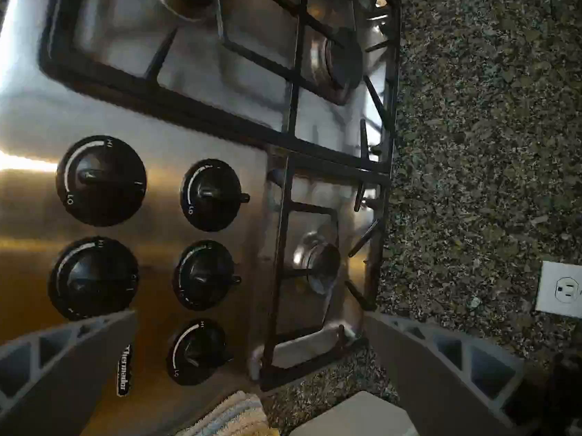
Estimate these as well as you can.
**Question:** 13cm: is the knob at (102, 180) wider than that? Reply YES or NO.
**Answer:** NO.

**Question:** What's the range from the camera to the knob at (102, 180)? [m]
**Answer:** ~0.238m.

